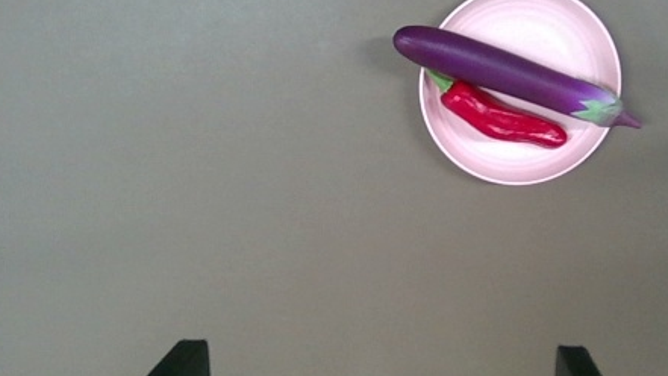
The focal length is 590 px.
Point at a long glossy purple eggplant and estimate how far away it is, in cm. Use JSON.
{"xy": [473, 61], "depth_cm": 53.7}
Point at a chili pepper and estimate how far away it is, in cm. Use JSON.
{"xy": [477, 106], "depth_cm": 56.5}
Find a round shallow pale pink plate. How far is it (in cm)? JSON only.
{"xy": [533, 21], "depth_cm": 58.7}
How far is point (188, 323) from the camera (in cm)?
67.6
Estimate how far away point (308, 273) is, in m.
0.659
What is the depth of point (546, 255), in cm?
64.6
